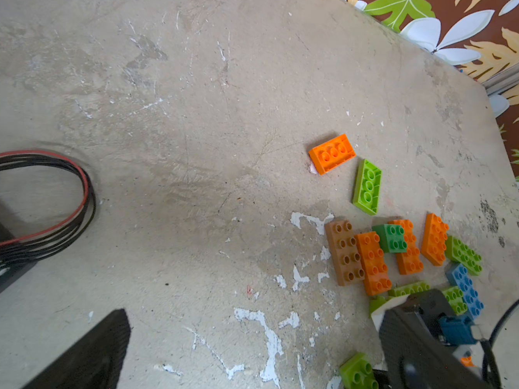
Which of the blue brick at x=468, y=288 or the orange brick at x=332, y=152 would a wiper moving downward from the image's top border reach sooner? the orange brick
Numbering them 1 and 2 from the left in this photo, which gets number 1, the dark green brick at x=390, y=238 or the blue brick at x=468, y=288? the dark green brick
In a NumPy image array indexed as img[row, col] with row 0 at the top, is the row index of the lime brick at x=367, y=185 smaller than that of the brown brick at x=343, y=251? yes
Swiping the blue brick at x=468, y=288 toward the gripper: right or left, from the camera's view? left
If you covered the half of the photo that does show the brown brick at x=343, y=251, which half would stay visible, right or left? left
